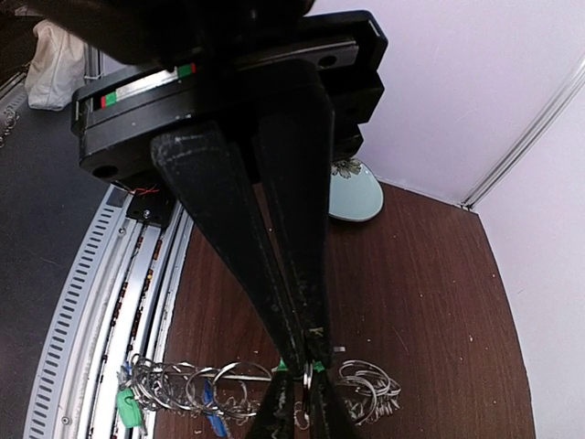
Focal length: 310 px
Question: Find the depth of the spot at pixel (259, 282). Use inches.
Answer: 3.1

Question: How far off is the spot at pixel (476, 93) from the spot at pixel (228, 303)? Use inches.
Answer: 25.4

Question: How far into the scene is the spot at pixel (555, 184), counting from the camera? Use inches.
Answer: 21.3

